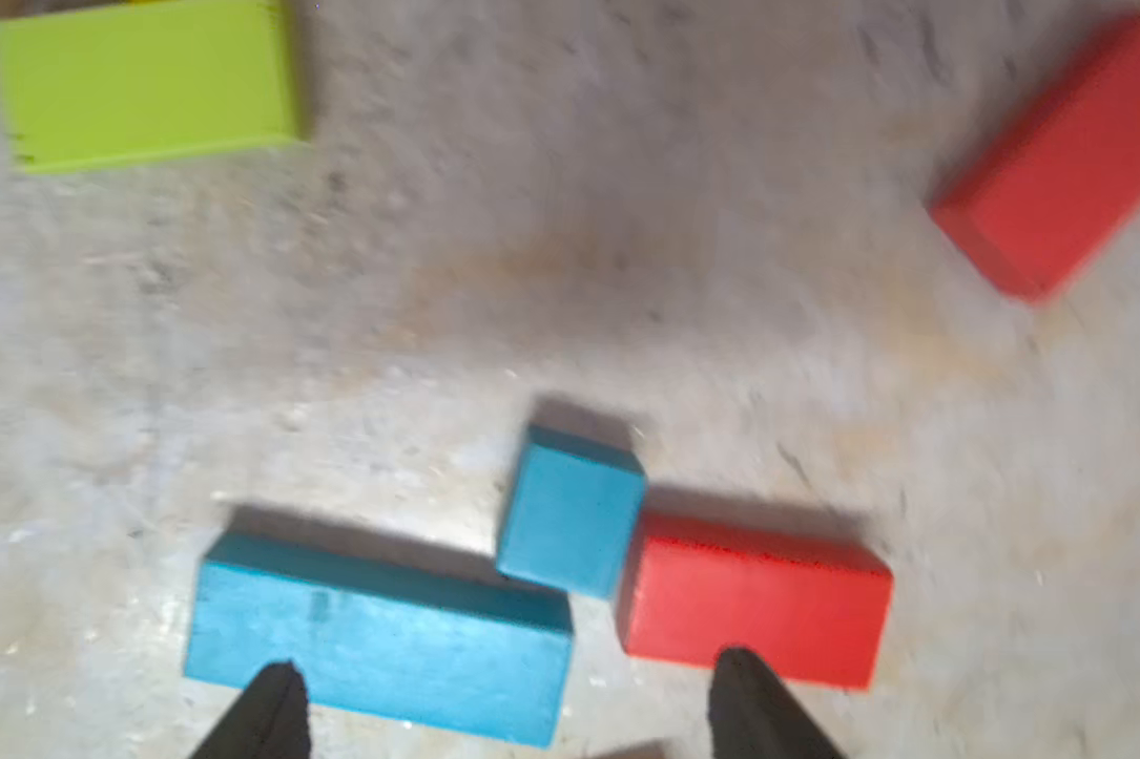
Ignore everything else; how wide is the teal block at (x=576, y=498) (inches)? Answer in JSON.
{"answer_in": 1}

